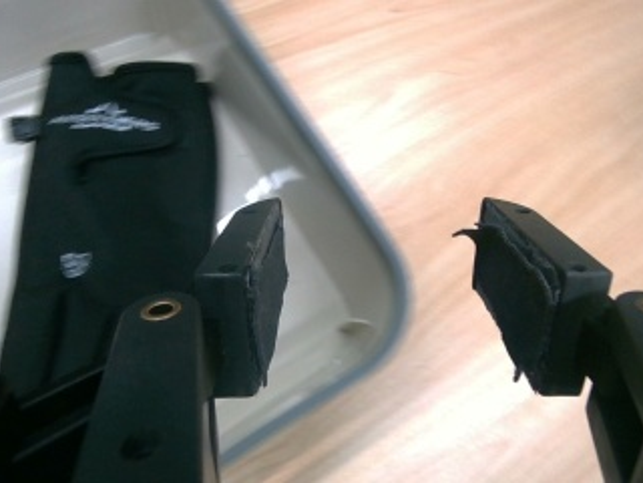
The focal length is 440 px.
The point at <220, 280> is at a depth of eight centimetres.
The point at <356, 327> is at a depth of twenty-six centimetres.
The direct distance between the point at <155, 240> and the point at <356, 327> works out to thirteen centimetres.
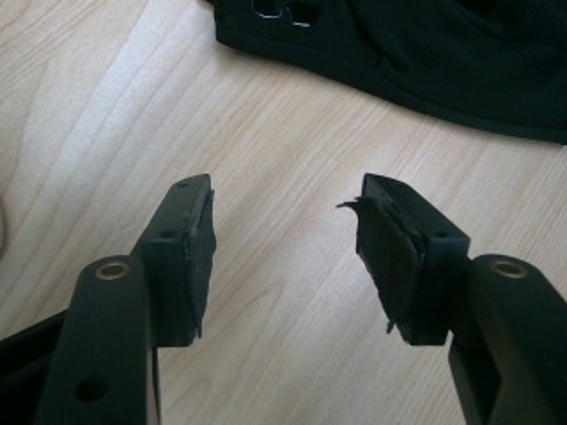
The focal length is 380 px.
The point at <505, 250> is at a depth of eighteen centimetres.
The point at <190, 158> is at a depth of sixteen centimetres.
The direct distance between the point at <403, 379> and the point at <231, 362> works out to seven centimetres.
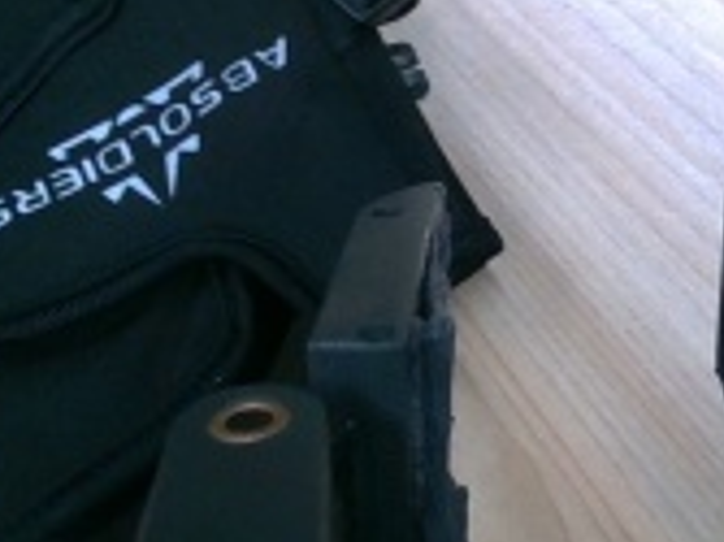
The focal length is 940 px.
The point at <682, 201> is at a depth of sixteen centimetres.
The point at <548, 153> is at a depth of seventeen centimetres.
The direct distance between the point at <379, 136> and the point at <119, 279> works out to four centimetres.
